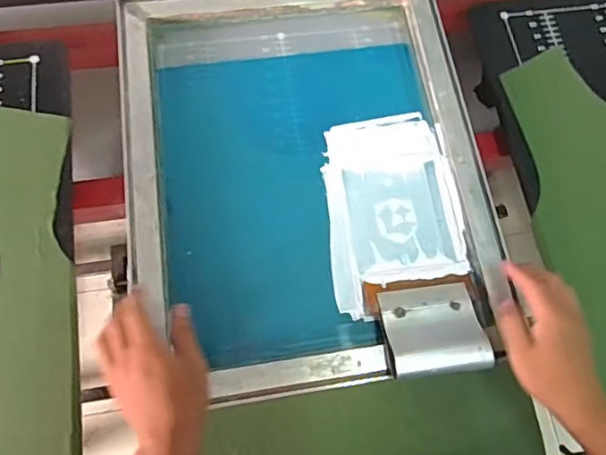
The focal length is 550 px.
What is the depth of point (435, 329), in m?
0.570
